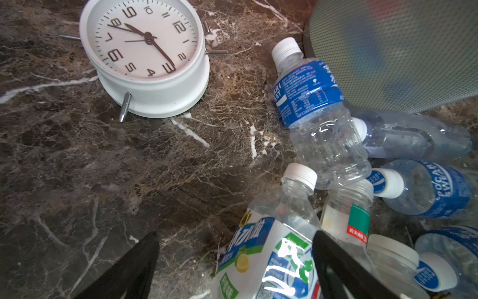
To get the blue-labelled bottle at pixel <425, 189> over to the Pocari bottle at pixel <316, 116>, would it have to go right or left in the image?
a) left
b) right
a
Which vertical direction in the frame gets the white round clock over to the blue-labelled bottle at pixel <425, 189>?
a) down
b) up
a
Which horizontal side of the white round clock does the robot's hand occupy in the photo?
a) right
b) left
a
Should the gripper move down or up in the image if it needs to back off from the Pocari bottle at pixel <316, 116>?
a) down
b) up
a
